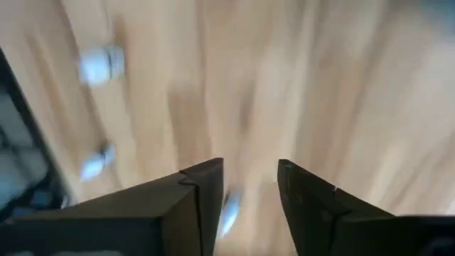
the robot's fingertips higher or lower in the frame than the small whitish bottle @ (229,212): higher
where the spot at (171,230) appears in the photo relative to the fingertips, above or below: below
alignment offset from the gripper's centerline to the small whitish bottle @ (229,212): left 14 millimetres; down 162 millimetres
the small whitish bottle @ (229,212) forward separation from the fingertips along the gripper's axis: 158 millimetres
